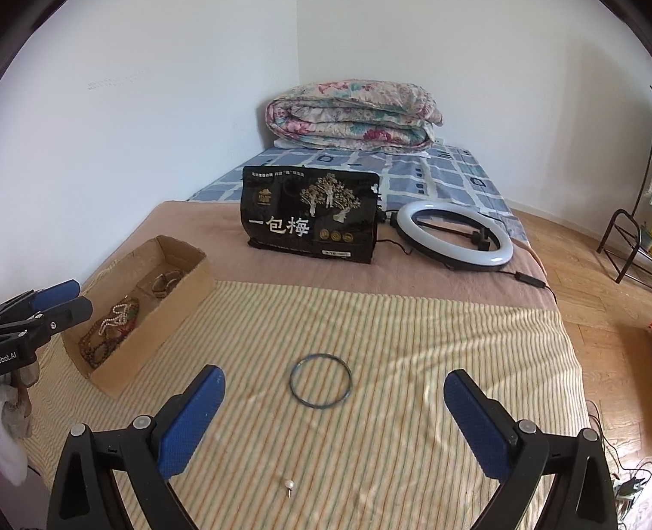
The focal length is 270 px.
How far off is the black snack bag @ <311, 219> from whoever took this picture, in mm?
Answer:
428 mm, roughly.
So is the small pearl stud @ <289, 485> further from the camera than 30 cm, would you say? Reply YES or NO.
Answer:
NO
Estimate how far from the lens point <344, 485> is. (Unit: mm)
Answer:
I'd estimate 183 mm.
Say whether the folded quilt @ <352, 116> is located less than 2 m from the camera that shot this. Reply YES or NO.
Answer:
YES
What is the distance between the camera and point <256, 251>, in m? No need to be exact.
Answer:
Somewhere near 0.47 m.
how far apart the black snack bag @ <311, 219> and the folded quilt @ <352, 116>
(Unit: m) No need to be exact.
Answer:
Around 0.79 m, point to point.
